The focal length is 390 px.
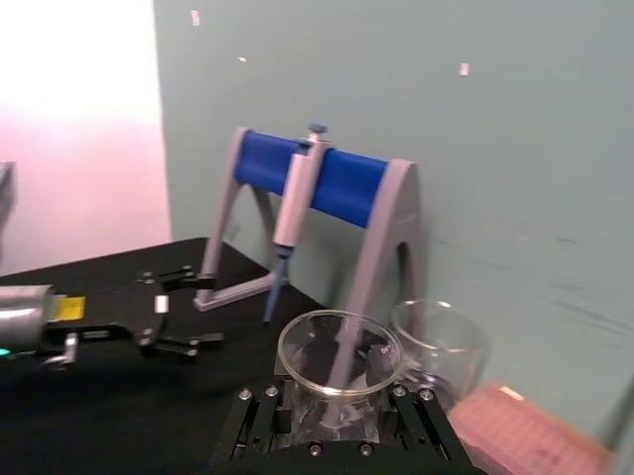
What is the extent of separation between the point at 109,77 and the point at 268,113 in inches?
19.73

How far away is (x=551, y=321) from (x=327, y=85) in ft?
1.300

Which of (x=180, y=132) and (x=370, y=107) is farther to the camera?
(x=180, y=132)

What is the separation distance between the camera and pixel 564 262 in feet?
1.163

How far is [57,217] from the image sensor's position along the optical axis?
0.932 metres

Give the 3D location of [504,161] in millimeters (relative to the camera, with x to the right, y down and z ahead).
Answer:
(185, -74, 378)

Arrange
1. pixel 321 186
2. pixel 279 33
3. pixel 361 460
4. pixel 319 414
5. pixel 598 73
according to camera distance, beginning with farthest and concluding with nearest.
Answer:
1. pixel 279 33
2. pixel 321 186
3. pixel 598 73
4. pixel 319 414
5. pixel 361 460

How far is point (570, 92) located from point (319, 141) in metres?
0.233

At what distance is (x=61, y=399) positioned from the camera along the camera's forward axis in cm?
41.5

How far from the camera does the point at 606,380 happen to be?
347 mm

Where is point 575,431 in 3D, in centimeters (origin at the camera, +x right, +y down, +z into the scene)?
(23.9, 17.9, 35.5)

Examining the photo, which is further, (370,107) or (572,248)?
(370,107)

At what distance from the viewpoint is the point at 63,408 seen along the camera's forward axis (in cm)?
40.4

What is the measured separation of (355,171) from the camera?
40.3cm

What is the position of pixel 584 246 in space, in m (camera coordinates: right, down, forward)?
(0.238, 0.008, 0.340)

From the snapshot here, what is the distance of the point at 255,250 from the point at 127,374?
1.193 ft

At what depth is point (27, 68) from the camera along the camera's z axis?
0.807 metres

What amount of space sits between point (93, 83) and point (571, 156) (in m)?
0.959

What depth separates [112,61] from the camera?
0.898 m

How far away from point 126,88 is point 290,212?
0.739 meters

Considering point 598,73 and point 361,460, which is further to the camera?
point 598,73

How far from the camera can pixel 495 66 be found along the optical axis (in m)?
0.366

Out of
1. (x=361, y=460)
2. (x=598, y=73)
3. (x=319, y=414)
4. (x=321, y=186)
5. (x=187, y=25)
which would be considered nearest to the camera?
(x=361, y=460)
